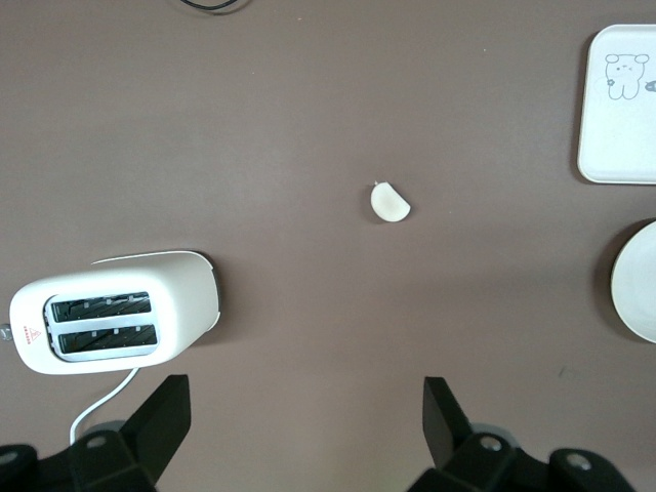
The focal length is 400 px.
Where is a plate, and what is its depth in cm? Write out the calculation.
Location: (618, 122)
Opposite edges: (617, 25), (617, 182)
Apparent size = 182 − 25 = 157 px
Real size ≈ 22.1 cm
Distance = focal length × real size / apparent size = 400 × 22.1 / 157 = 56.3 cm
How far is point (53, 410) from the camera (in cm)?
67.9
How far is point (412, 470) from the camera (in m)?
0.66
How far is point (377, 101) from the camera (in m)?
0.59
